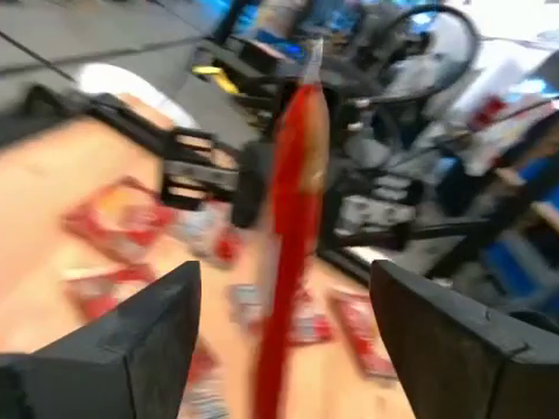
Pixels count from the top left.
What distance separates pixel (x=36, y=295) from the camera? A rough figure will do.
0.37 metres.
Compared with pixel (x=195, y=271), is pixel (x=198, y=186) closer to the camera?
No.
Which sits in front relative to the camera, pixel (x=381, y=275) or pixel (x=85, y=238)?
Pixel (x=381, y=275).
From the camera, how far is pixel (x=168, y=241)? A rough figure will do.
0.54 metres.
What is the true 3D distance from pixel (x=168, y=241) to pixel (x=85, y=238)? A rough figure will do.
0.12 metres.
